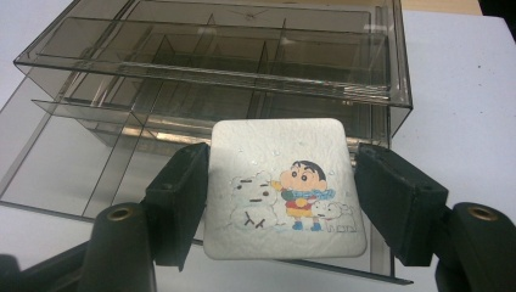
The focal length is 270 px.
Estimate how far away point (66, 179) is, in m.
0.239
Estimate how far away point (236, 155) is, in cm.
9.3
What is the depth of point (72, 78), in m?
0.188
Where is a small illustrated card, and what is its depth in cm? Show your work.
Position in the image: (284, 214)
Opposite edges: (208, 189), (354, 189)
Size in the image = 354 - 208 = 146 px
Physical size ≈ 4.8 cm
Distance = focal length × physical size / size in the image = 270 × 4.8 / 146 = 8.9 cm
